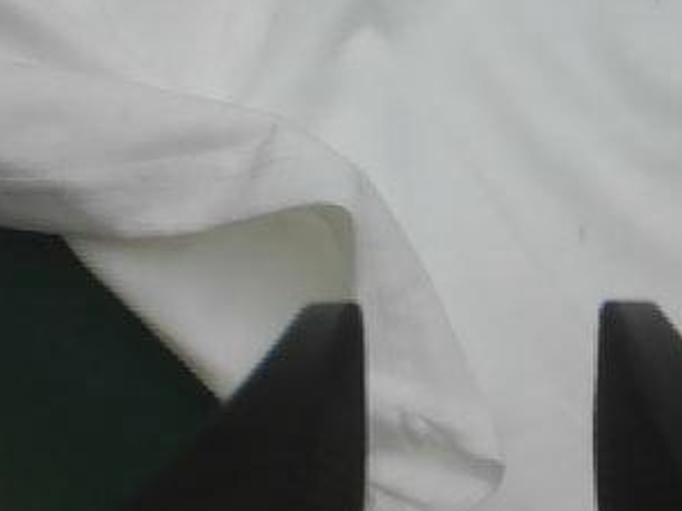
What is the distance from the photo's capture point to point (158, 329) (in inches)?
12.27

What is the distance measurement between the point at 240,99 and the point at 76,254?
0.194 feet

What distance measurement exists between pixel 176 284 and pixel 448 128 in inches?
3.36

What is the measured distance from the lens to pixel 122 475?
1.065 ft

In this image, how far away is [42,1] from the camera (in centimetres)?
30.3

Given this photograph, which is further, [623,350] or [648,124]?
[648,124]

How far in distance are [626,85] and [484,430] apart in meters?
0.108

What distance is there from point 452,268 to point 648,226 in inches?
2.34

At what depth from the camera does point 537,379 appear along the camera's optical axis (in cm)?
32.2

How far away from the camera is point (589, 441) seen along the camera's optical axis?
324 millimetres

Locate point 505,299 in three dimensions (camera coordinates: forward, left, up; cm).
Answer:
(32.2, -4.6, -1.3)

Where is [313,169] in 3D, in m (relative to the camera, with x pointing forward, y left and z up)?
(0.279, 0.007, 0.021)

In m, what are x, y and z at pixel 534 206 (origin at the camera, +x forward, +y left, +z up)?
(0.323, -0.056, 0.014)

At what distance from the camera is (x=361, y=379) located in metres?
0.115

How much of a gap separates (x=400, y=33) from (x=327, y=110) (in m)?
0.031

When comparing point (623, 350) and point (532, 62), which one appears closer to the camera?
point (623, 350)

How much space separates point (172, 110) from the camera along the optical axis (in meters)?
0.290

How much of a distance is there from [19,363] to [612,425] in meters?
0.244

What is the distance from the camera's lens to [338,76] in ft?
1.048

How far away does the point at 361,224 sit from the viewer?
0.279m

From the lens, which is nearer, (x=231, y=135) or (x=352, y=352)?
(x=352, y=352)
